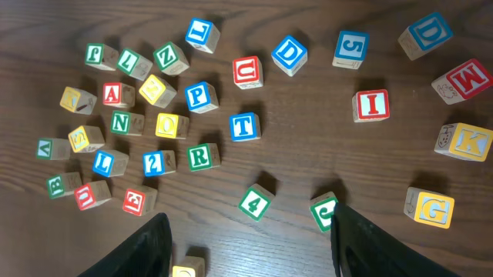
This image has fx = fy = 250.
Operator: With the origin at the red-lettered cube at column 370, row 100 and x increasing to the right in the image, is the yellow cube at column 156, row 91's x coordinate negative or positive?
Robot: negative
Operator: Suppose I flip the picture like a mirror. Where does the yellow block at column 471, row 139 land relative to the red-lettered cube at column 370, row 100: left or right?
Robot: left
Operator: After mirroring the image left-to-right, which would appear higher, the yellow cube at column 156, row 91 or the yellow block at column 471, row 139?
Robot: the yellow cube
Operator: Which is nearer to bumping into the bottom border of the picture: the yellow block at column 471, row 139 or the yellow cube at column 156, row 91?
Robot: the yellow block
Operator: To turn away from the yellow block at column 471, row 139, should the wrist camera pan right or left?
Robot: left
